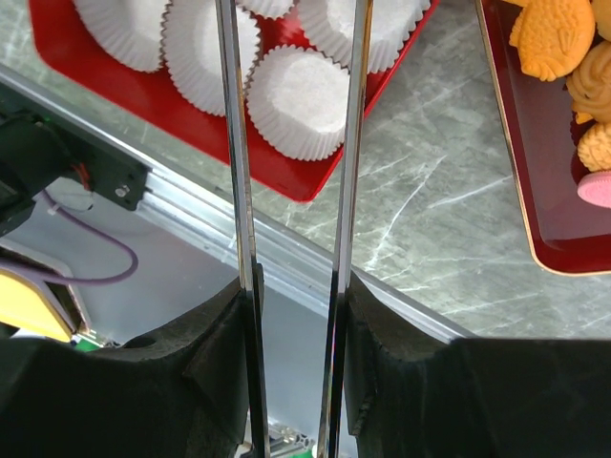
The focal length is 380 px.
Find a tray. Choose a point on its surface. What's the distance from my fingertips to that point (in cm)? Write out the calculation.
Where the fingertips would meet: pixel (299, 273), depth: about 14.9 cm
Tray: pixel (567, 229), depth: about 27.6 cm
Forward = object depth - fingertip depth = 27.6 - 14.9 = 12.7 cm
Right of the fingertips: about 19.5 cm
Down from the fingertips: about -1.7 cm
Straight-line distance = sqrt(forward^2 + right^2 + down^2) = sqrt(12.7^2 + 19.5^2 + (-1.7)^2) = 23.3 cm
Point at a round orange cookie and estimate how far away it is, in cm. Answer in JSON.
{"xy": [595, 143], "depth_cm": 21.3}
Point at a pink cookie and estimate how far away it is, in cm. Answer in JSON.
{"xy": [595, 186], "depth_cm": 23.1}
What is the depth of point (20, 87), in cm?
33.6
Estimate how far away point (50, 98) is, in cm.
33.9
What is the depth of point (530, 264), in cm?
31.1
